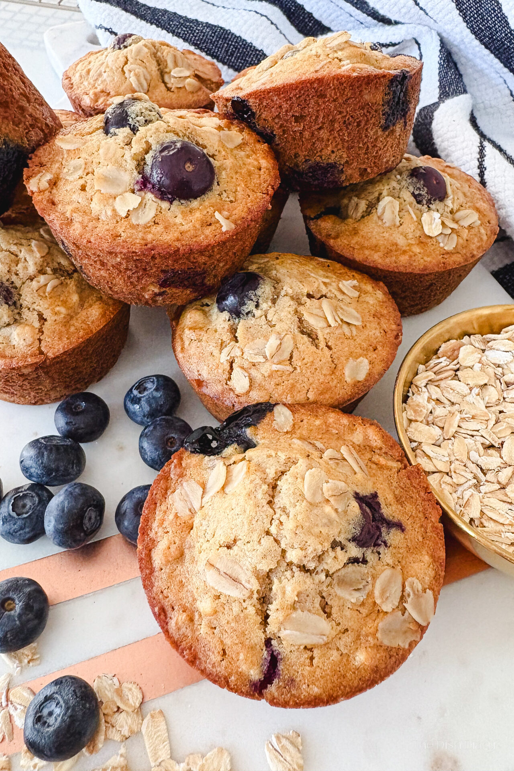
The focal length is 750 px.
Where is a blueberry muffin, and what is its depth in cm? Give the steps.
Pixel: (293, 553)
Edges: (163, 470), (420, 637)
Apparent size = √((420 − 163)² + (637 − 470)²) = 306 px
Actual size ≈ 6.4 cm
Depth = focal length × actual size ÷ apparent size = 750 × 6.4 ÷ 306 = 15.7 cm
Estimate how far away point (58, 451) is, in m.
0.193
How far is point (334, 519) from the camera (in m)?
0.156
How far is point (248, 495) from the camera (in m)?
0.159
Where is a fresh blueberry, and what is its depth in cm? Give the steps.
Pixel: (61, 718)
Edges: (37, 757), (84, 680)
Apparent size = √((84 − 37)² + (757 − 680)²) = 90 px
Actual size ≈ 1.9 cm
Depth = focal length × actual size ÷ apparent size = 750 × 1.9 ÷ 90 = 15.8 cm
